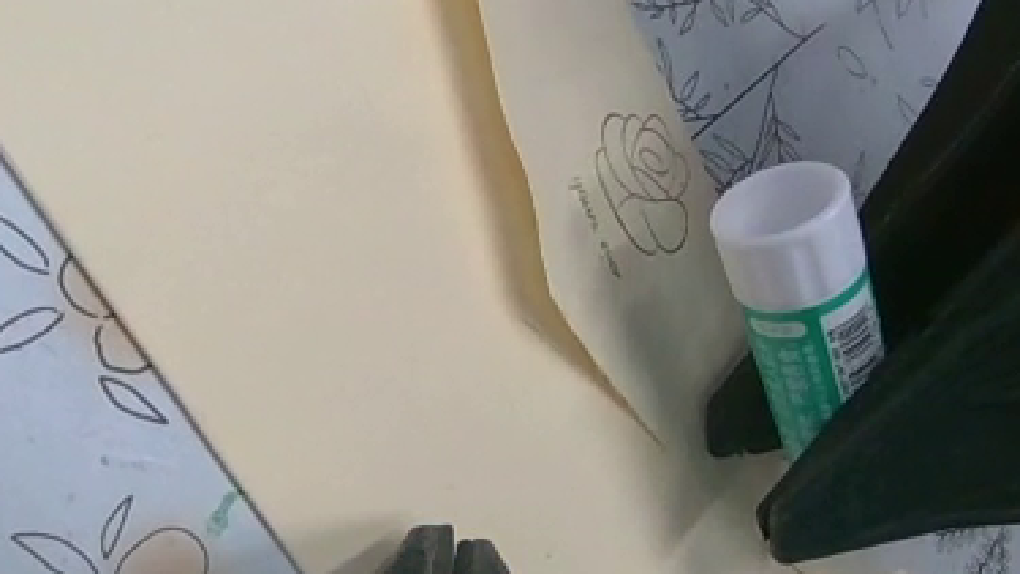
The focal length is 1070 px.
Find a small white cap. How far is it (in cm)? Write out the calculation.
Location: (790, 240)
Opposite edges: (721, 260), (855, 215)
Apparent span = √((855 − 721)² + (260 − 215)²) = 141 px
Physical span ≈ 1.9 cm
Distance = focal length × physical span / apparent span = 1070 × 1.9 / 141 = 14.4 cm
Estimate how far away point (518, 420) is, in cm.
16.6
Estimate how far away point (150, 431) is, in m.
0.13
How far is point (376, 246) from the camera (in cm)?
15.3
